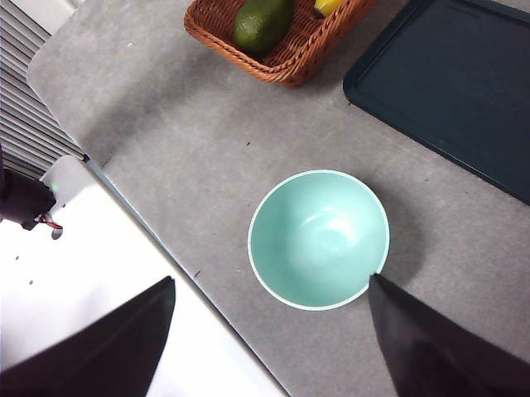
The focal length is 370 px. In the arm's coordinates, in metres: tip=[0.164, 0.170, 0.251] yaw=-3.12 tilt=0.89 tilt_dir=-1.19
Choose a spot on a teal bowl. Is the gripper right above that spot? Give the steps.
Teal bowl: at (318, 237)
Where the gripper would land: (376, 341)
Offset right in the picture ≈ -0.044 m
Offset up in the picture ≈ 0.094 m
Picture right, in the arm's axes = (cos(yaw), sin(yaw)) = (cos(-3.12), sin(-3.12)) = (-1.000, -0.022)
Picture up, in the arm's axes = (-sin(yaw), cos(yaw)) = (0.022, -1.000)
Move = offset right × picture right + offset up × picture up = -0.044 × (-1.000, -0.022) + 0.094 × (0.022, -1.000) = (0.046, -0.093) m
Goal = tip + move = (0.164, 0.170) + (0.046, -0.093) = (0.210, 0.077) m
Length of the move = √(0.046² + (-0.093)²) = 0.104 m
Lined up (within 0.02 m)? 0.104 ≥ 0.02, so no
